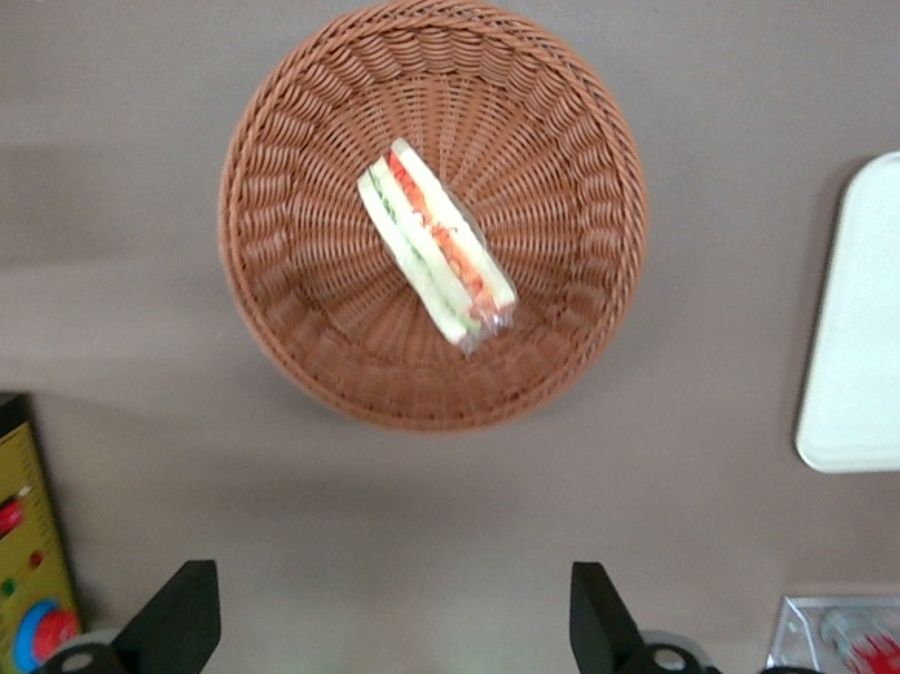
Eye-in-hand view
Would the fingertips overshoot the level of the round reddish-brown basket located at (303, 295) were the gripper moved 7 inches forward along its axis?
no
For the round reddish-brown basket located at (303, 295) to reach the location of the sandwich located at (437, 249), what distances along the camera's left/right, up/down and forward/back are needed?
right: 4.2 inches, up: 0.6 inches, back: 3.7 inches
